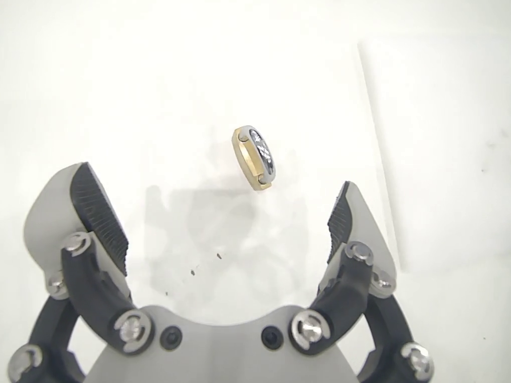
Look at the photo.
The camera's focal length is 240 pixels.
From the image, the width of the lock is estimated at 0.9 inches.
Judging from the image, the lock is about 1.8 inches long.
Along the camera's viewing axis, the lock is 6.3 inches out.
